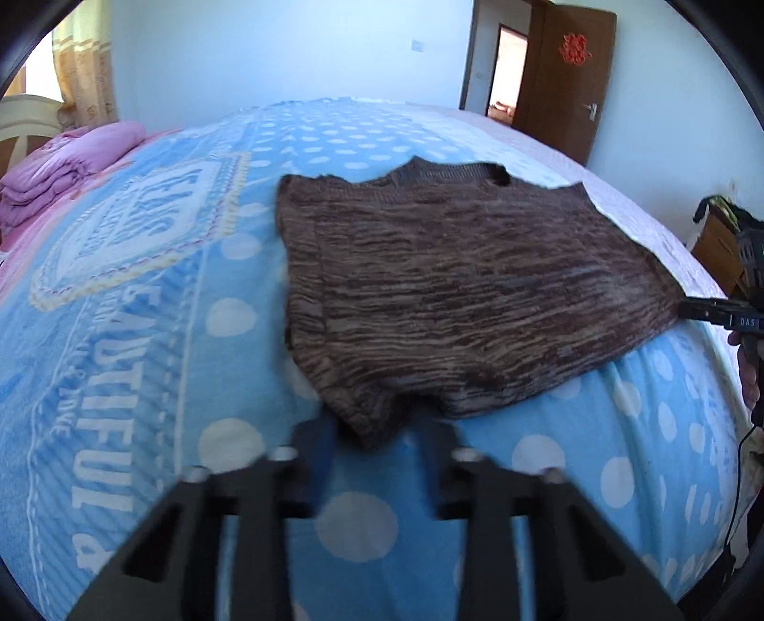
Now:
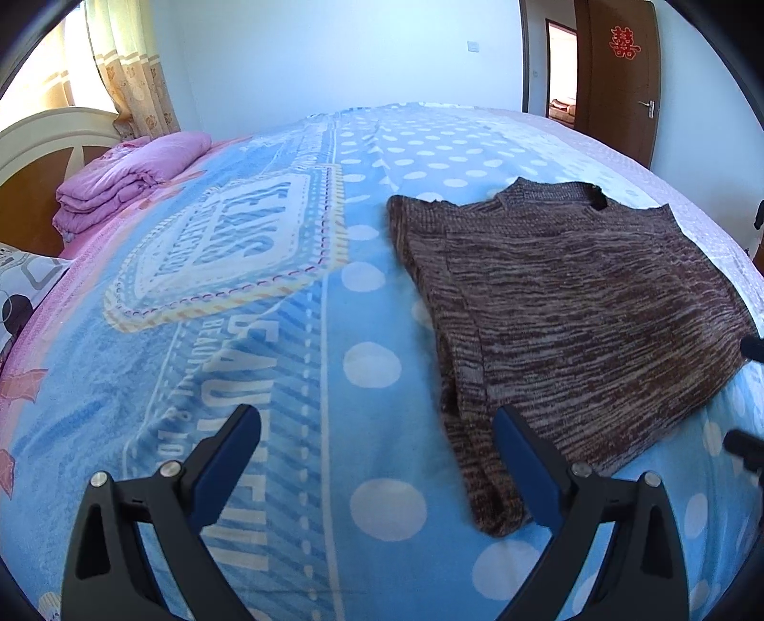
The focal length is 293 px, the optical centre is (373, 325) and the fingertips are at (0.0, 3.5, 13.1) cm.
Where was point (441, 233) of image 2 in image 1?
[318, 201]
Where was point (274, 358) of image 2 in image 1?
[154, 319]
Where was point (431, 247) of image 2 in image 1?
[302, 213]
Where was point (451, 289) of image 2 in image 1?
[308, 243]
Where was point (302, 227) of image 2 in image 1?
[201, 207]
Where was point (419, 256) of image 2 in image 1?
[288, 219]
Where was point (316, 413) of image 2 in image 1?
[179, 361]
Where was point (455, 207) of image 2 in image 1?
[344, 181]
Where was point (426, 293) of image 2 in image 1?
[287, 250]
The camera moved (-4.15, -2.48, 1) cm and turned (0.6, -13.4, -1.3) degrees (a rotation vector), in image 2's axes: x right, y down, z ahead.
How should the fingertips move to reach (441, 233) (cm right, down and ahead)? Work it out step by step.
Same point in image 1: (318, 201)
Lens distortion: too large to triangulate
Depth by eye ≈ 21.5 cm
Right of the camera ≈ 5.3 cm
Down from the camera ≈ -7.2 cm
From the fingertips = (right, down, depth) - fingertips = (5.3, -7.2, 21.5) - (0.0, 3.5, 13.1) = (5.3, -10.7, 8.4) cm
Between the fingers? no
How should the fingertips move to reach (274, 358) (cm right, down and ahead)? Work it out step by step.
Same point in image 1: (154, 319)
Lens distortion: too large to triangulate
Depth by eye ≈ 16.1 cm
Right of the camera ≈ -5.7 cm
Down from the camera ≈ 1.9 cm
From the fingertips = (right, down, depth) - fingertips = (-5.7, 1.9, 16.1) - (0.0, 3.5, 13.1) = (-5.7, -1.6, 3.0) cm
Between the fingers? no
